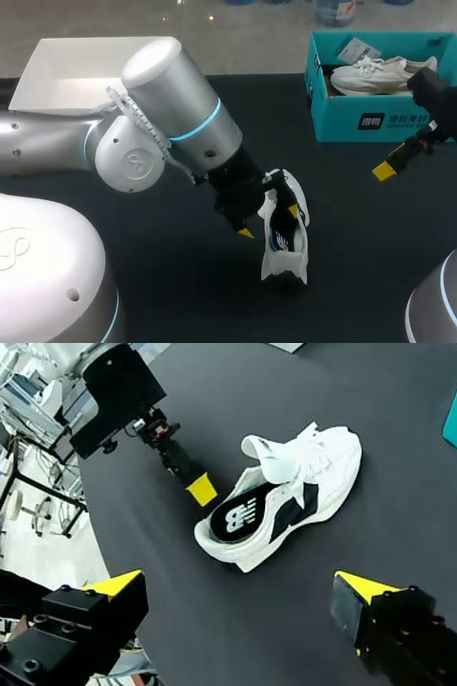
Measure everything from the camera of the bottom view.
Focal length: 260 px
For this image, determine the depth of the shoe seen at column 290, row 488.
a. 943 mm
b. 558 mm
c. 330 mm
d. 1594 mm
c
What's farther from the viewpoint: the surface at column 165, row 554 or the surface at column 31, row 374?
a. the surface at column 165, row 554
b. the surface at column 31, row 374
b
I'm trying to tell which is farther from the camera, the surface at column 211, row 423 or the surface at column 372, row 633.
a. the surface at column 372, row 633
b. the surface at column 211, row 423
b
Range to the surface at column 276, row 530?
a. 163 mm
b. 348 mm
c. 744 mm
b
